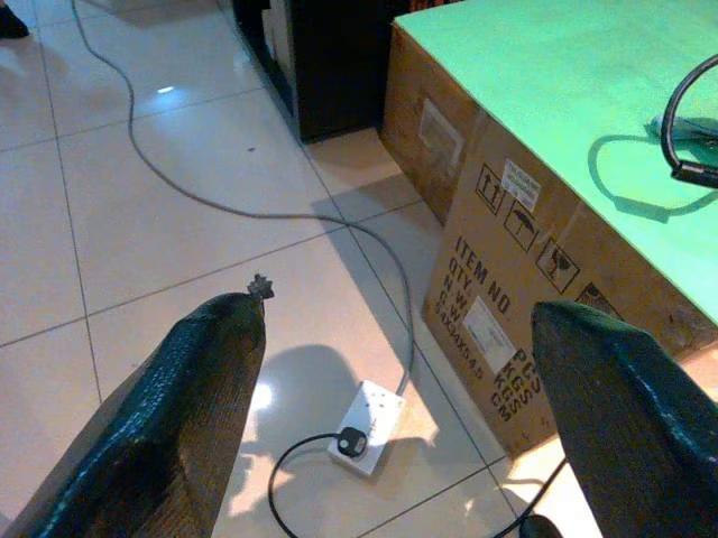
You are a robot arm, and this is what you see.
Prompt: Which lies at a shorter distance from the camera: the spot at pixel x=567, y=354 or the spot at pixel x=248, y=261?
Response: The spot at pixel x=567, y=354

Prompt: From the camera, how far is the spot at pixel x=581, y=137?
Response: Around 35.1 cm

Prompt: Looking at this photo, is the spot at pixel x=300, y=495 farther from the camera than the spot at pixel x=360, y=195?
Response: No

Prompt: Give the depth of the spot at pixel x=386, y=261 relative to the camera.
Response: Around 91.9 cm

